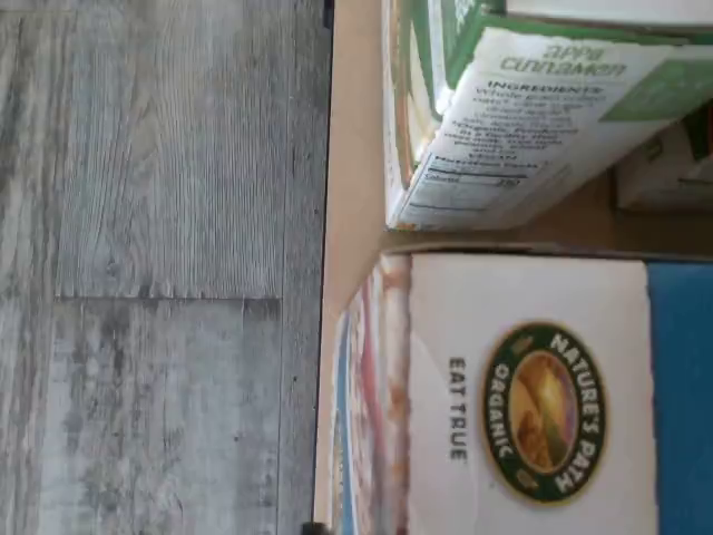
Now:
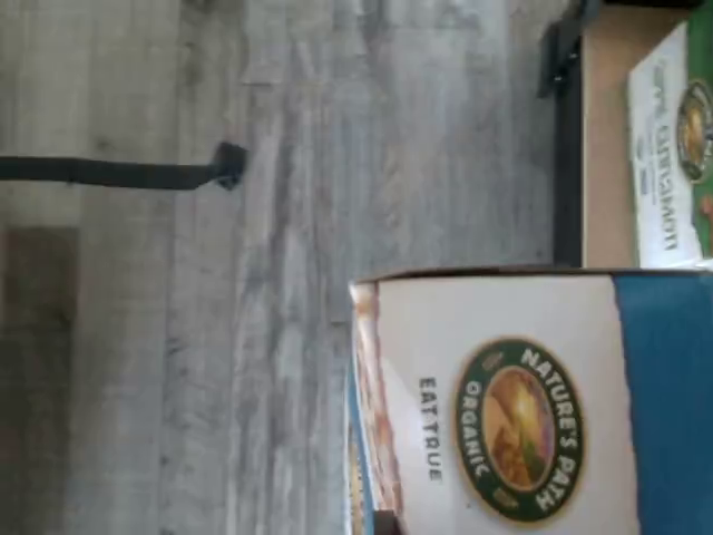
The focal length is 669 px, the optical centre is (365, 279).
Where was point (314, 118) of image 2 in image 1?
[53, 49]
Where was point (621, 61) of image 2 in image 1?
out of view
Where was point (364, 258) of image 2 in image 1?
[104, 216]
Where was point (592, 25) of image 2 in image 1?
out of view
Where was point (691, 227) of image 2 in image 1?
[393, 146]
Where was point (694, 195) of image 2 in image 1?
[392, 101]
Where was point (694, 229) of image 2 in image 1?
[395, 146]
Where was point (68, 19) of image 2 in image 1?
out of view
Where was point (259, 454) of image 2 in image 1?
out of view
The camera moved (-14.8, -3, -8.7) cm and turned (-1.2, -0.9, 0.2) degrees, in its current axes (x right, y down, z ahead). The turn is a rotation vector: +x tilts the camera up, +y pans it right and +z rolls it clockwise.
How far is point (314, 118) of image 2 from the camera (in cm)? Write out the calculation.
Same point in image 1: (53, 49)
Lens distortion: small
Corrected for the turn = (53, 49) rotated by (1.2, 0.9, -0.2) degrees = (63, 36)
Disparity in x = 63 − 314 = -251 px
Pixels from centre = 63 − 365 = -302 px
Depth = (focal length × move right − pixels from centre × move ahead) / disparity = (669 × (-14.8) − (-302) × (-8.7)) / (-251) = (-9901.2 − 2627.4) / (-251) = -12528.6 / (-251) = 49.9 cm
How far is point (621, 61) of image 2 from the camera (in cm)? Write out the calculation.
Same point in image 1: out of view, so can't triangulate
Depth ≈ 42.1 cm
